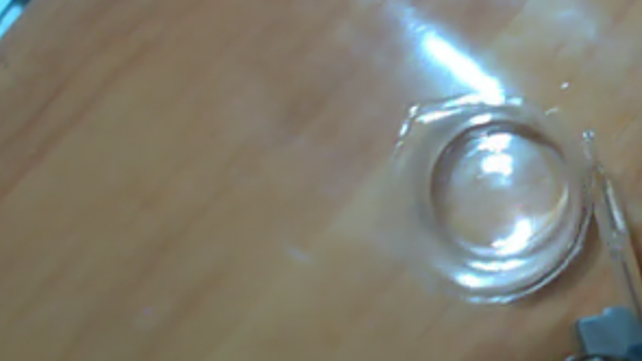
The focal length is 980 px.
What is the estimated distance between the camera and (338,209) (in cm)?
43.1

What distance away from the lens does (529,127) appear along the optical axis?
413mm

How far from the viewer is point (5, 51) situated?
46.5 cm

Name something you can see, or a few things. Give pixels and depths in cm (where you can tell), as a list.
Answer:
- dropper [619,246]: 40.5 cm
- shallow glass [499,196]

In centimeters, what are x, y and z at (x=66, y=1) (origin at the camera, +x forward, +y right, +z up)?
(45.8, -11.1, 8.0)

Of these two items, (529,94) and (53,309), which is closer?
(529,94)

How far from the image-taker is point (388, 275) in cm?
42.7

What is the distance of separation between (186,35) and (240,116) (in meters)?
0.043

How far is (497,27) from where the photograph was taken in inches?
16.36

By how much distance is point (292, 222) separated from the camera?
43.6 centimetres

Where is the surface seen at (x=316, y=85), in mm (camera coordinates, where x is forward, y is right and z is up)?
(433, -2, 41)

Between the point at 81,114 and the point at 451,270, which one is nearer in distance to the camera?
the point at 451,270

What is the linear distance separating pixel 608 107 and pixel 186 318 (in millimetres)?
204

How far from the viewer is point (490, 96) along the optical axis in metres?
0.416

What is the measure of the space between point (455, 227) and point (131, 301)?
145mm

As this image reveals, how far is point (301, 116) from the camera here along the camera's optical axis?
0.435 m

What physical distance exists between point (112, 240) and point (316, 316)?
9.6 cm

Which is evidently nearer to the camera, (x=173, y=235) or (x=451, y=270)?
(x=451, y=270)
